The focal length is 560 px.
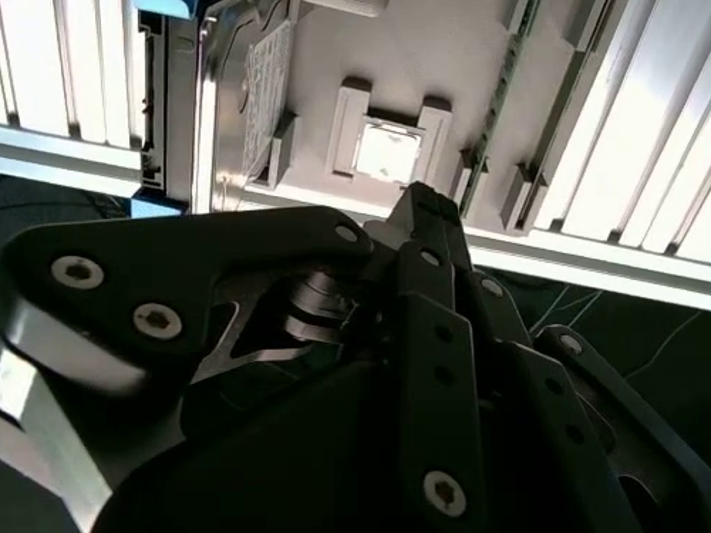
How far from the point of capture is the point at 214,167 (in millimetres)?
206

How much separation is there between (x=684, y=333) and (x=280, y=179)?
1424mm

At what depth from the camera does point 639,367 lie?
149.2 centimetres

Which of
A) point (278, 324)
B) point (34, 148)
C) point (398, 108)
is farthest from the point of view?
point (34, 148)

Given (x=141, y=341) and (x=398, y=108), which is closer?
(x=141, y=341)

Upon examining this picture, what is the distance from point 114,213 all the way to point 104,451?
1.41 m

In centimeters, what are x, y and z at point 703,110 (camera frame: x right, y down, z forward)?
(20.1, -9.0, 31.4)

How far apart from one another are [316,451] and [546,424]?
34 mm

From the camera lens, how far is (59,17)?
1.069ft

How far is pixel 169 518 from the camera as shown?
0.06 metres

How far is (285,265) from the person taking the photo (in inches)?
3.93

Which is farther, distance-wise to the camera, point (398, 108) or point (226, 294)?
point (398, 108)

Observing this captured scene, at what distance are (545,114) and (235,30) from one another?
7.68 inches

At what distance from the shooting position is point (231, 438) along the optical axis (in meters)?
0.07

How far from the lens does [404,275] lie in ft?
0.36

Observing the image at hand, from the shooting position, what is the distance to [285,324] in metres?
0.12

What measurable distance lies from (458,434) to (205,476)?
0.03m

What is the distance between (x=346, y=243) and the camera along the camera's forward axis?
0.11 m

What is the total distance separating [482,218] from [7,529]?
164.6cm

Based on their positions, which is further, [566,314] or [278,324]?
[566,314]

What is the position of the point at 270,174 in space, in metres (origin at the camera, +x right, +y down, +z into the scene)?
(-0.047, -0.052, 0.319)

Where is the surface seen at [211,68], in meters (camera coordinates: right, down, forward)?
(-0.047, -0.065, 0.185)

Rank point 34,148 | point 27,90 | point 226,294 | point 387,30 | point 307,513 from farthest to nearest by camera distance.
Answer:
point 34,148 > point 27,90 > point 387,30 > point 226,294 > point 307,513
